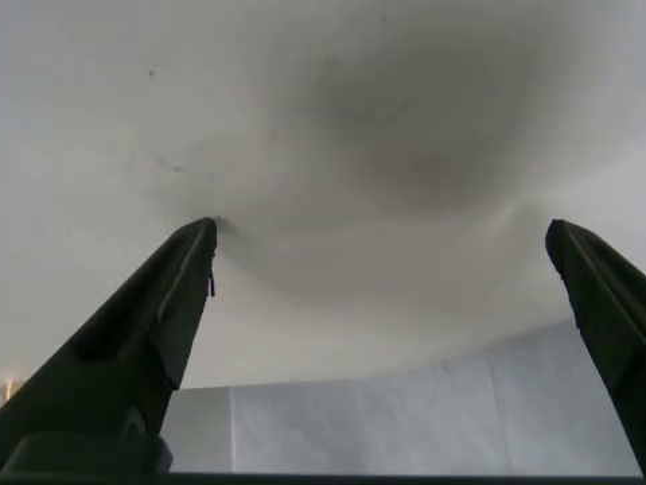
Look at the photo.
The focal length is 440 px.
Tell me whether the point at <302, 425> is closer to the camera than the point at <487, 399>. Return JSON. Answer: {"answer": false}
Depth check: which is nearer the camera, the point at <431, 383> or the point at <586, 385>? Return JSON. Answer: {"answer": "point at <586, 385>"}
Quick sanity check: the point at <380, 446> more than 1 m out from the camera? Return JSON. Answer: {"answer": false}
